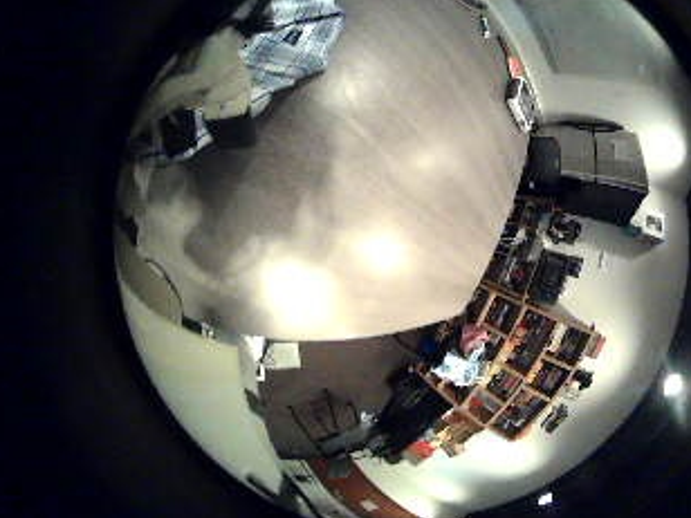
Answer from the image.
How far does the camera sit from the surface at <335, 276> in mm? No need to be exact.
254 mm
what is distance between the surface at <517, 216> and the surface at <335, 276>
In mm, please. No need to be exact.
2347 mm
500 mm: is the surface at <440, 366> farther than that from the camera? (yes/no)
Yes
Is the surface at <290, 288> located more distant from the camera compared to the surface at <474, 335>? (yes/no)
No
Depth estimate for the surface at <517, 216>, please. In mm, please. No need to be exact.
1273 mm
